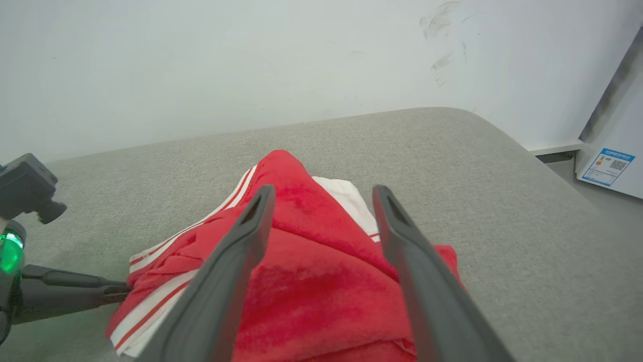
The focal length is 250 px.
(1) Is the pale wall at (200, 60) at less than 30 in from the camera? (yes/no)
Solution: Yes.
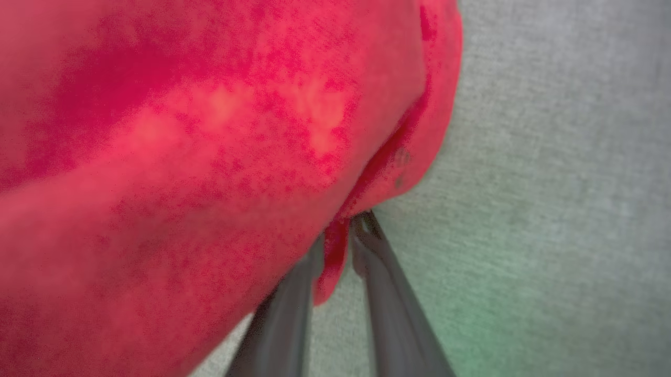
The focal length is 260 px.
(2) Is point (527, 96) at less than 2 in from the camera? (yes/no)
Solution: No.
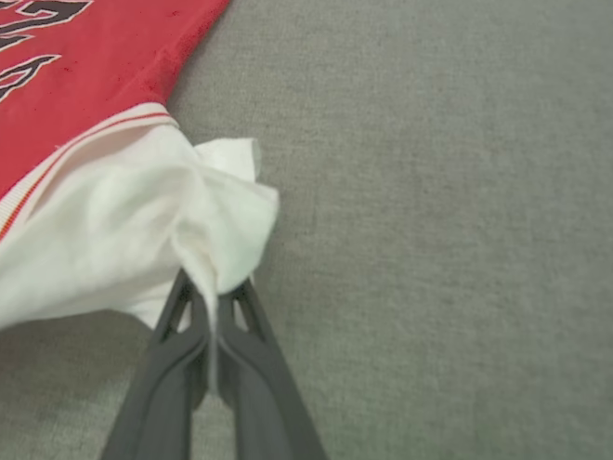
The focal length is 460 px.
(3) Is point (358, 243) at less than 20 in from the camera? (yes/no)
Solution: Yes.
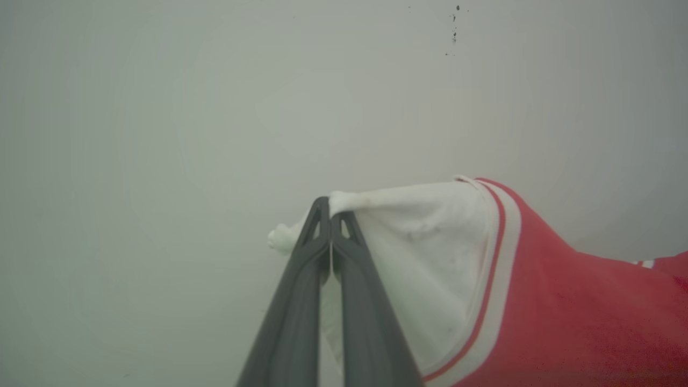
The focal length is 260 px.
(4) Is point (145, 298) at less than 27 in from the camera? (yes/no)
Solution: Yes.
